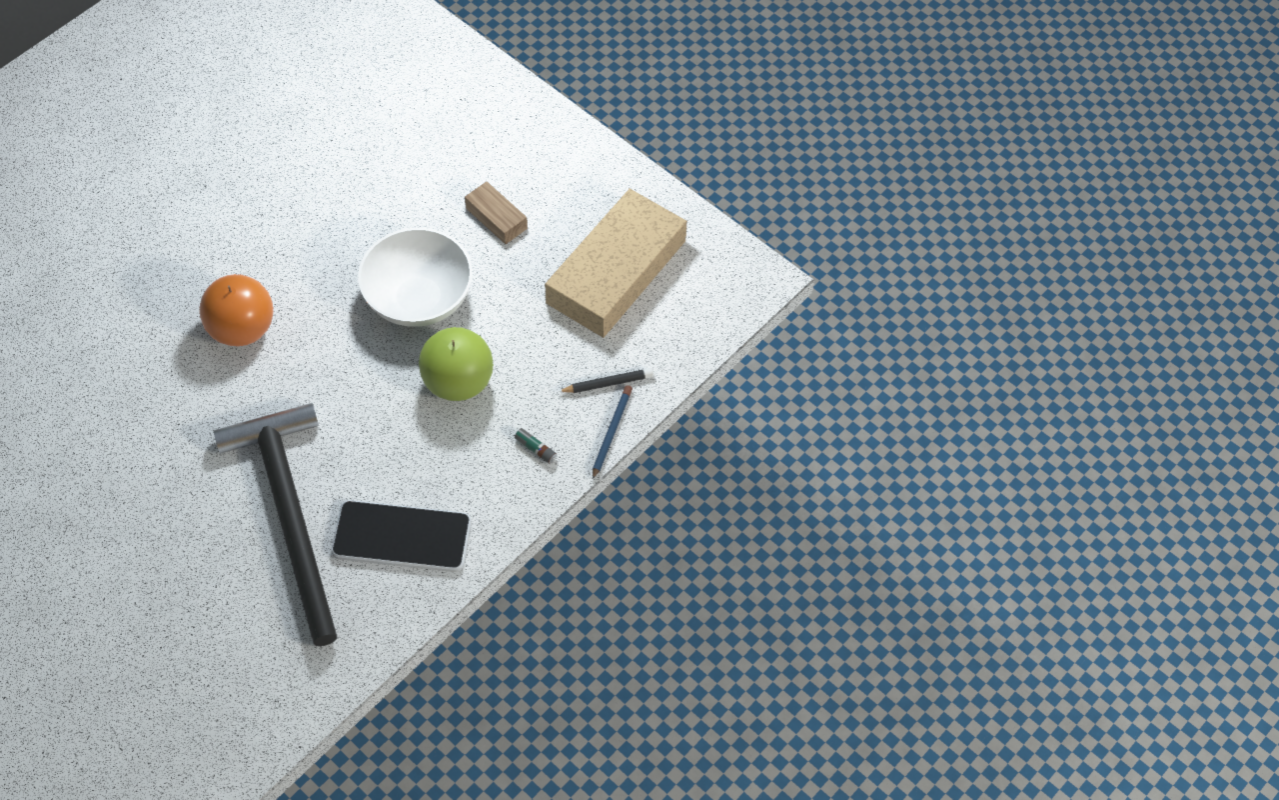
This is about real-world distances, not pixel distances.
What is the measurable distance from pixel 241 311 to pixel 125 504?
0.24 m

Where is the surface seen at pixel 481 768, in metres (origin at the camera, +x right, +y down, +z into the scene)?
(-0.218, 0.507, 2.434)

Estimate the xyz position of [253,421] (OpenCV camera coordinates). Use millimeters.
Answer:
(-419, 23, 1918)

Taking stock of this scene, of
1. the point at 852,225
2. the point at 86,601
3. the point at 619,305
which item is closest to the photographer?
the point at 86,601

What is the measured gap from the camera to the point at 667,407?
1967 millimetres

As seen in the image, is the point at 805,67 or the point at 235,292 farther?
the point at 805,67

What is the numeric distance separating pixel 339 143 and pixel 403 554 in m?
0.57

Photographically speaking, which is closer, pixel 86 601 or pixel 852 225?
pixel 86 601

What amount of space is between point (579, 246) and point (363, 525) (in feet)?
1.35

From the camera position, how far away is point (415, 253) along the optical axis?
2.05m

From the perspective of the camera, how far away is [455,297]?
202.2 centimetres

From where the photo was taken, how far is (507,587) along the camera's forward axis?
101.36 inches

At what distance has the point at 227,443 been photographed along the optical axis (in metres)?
1.91

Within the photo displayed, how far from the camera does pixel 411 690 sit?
2.49 m

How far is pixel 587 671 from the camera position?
2510 mm

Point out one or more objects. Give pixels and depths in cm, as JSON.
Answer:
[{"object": "phone", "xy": [401, 536], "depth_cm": 187.0}, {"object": "box", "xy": [616, 262], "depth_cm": 201.6}]

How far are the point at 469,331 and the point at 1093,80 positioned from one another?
1592 millimetres

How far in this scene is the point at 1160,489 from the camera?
8.788 ft
